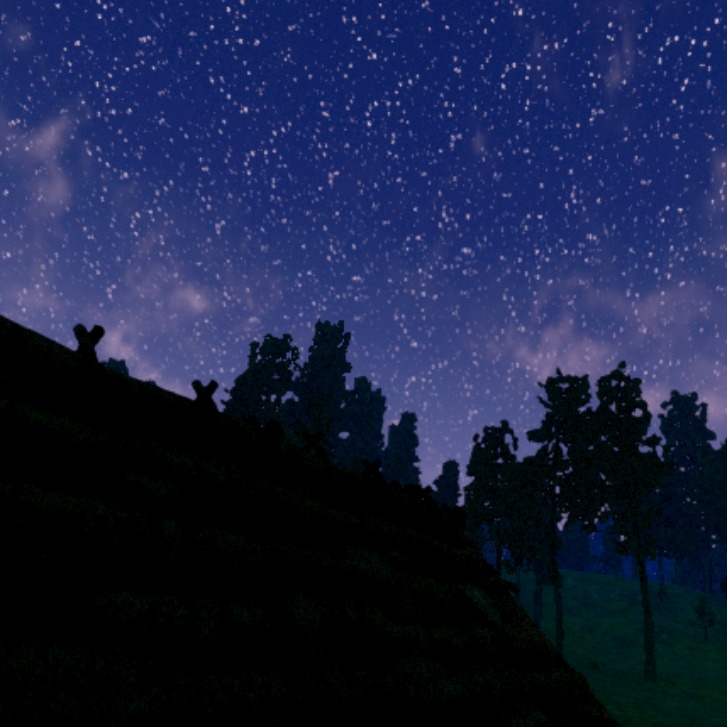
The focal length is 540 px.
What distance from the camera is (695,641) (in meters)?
75.1

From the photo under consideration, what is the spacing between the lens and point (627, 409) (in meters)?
69.8

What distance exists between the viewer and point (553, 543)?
63.3 m

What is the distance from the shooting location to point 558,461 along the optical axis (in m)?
70.8

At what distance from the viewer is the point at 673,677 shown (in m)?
57.3

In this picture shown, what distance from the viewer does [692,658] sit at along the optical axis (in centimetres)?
6838

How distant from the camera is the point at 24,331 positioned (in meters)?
5.47

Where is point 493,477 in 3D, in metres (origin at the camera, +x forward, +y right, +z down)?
(72.21, 17.63, 15.91)

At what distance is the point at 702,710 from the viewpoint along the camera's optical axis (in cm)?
4151

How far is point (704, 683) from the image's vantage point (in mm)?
55261
